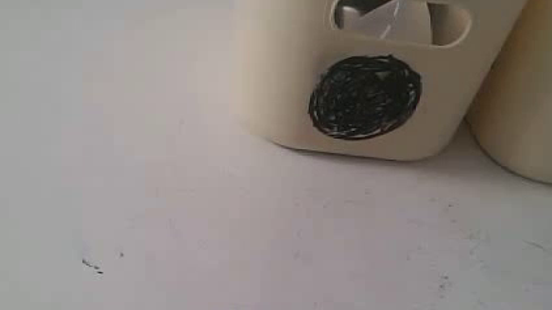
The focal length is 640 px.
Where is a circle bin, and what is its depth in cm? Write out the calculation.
Pixel: (330, 88)
Edges: (237, 32), (508, 32)
Apparent span = 508 - 237 = 271 px
Physical span: about 15.8 cm
Distance = focal length * physical span / apparent span = 640 * 15.8 / 271 = 37.3 cm
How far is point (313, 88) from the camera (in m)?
0.382
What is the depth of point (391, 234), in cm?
37.4
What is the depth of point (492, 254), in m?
0.376
